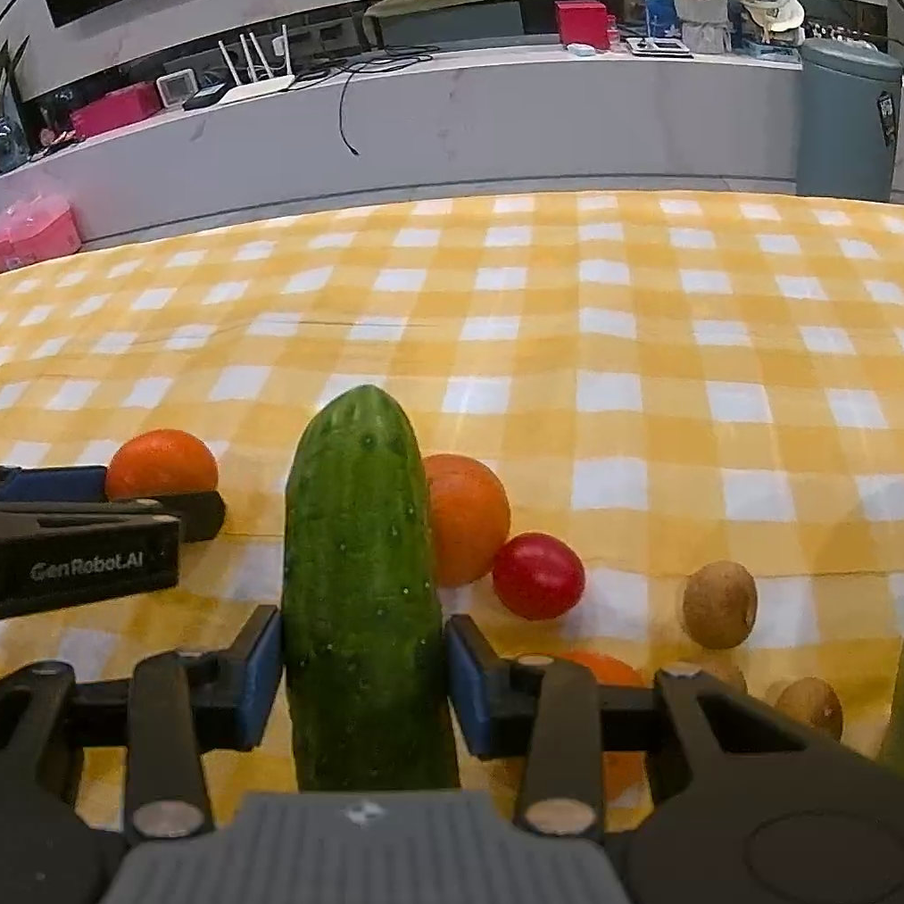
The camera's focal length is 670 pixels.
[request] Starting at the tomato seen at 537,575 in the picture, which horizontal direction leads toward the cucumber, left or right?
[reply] Left
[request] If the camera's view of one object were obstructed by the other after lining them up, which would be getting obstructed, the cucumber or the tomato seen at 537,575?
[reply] The tomato
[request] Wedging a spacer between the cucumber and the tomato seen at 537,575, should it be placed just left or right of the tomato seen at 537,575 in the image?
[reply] Left
